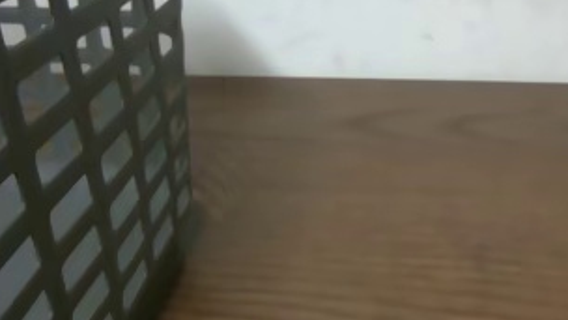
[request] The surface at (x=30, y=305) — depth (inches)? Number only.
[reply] 8.3
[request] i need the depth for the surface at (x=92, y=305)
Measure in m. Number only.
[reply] 0.256
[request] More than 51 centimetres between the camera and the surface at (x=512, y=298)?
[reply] no
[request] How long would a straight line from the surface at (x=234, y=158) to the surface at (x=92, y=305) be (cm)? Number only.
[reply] 24.7
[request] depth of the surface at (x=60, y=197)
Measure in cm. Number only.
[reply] 22.2
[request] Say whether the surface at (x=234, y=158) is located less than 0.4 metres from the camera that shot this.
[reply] no
